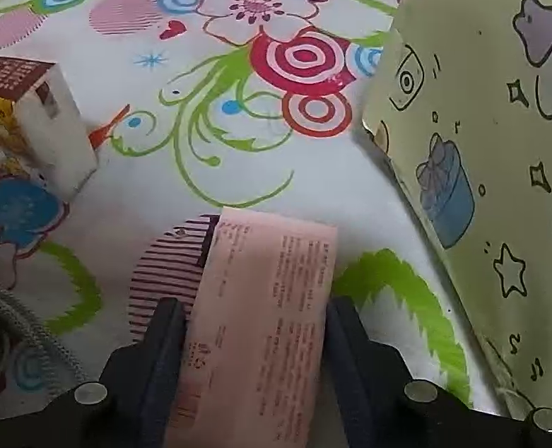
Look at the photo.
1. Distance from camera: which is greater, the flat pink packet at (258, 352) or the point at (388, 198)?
the point at (388, 198)
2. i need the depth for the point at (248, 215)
14.0 cm
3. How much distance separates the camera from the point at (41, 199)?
15.0 cm
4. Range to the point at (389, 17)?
22.3 cm
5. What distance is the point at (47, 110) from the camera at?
12.2 cm
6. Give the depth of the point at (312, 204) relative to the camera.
15.1 cm
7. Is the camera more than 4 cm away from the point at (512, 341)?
yes
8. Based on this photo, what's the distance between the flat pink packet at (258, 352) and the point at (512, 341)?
7.0 cm
